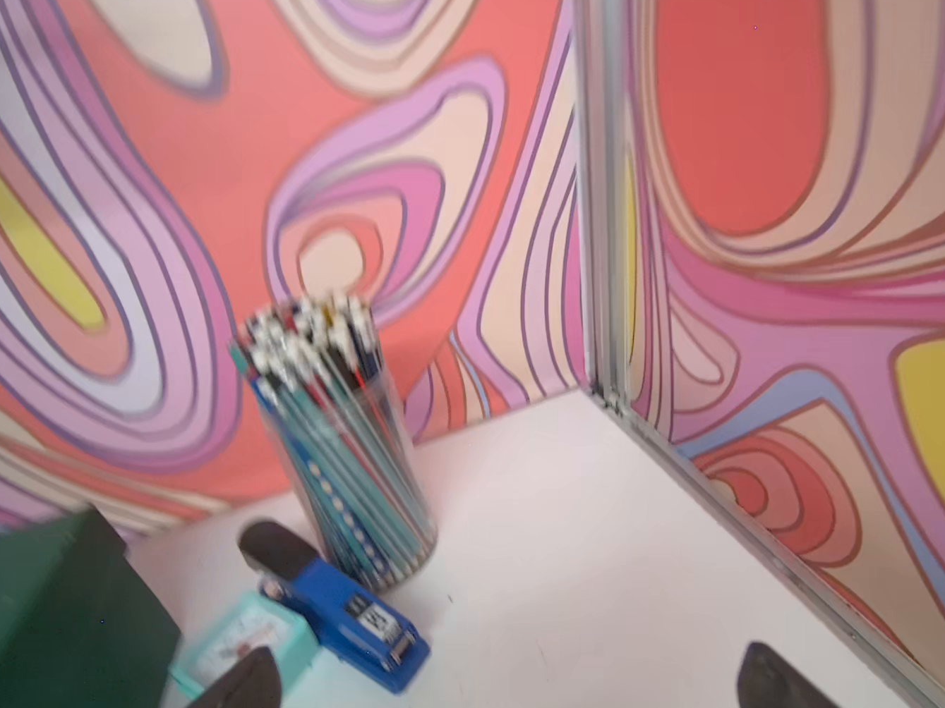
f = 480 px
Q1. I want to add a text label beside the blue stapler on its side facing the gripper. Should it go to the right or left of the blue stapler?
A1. Right

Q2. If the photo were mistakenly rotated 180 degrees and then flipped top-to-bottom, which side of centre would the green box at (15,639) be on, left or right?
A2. Right

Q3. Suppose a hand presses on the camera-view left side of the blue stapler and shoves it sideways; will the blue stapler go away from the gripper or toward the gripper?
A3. Toward the gripper

